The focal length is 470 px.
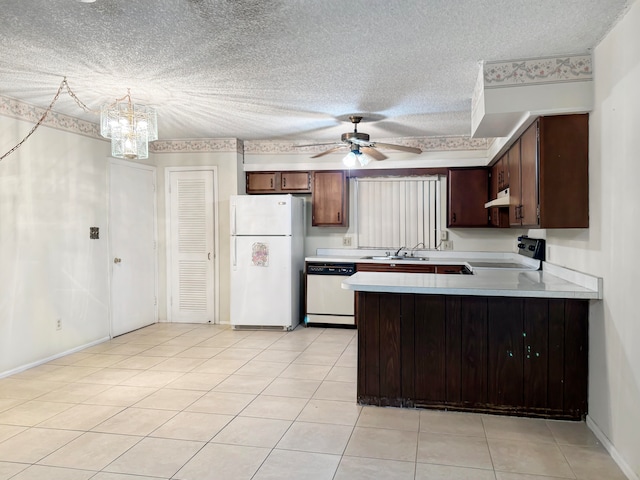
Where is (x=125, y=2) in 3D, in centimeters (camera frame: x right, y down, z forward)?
(-96, -117, 232)

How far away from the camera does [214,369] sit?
163 inches

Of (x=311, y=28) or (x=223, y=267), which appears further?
(x=223, y=267)

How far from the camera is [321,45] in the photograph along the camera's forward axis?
9.46 feet

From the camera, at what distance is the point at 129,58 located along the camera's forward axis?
3.08 m

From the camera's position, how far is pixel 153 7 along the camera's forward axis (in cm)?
238

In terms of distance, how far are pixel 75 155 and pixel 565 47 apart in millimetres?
4412

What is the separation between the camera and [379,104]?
168 inches

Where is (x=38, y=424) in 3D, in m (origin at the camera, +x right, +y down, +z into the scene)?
(-1.80, 1.18, 3.01)

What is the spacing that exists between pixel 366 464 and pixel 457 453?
0.52 m

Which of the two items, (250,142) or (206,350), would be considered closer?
(206,350)

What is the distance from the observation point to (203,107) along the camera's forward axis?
14.2 feet

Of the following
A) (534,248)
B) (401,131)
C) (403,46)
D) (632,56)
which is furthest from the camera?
(401,131)

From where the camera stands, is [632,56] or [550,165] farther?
[550,165]

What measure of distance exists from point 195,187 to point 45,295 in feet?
7.46

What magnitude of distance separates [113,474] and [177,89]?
2761 mm

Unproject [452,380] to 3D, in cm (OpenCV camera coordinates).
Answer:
(90, 95, 318)

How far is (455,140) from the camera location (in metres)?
5.80

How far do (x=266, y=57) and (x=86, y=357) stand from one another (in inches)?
133

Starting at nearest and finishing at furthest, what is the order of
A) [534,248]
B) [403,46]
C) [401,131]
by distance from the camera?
[403,46] < [534,248] < [401,131]

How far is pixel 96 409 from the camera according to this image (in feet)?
10.7

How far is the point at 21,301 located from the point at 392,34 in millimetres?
3739

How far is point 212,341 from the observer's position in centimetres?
518
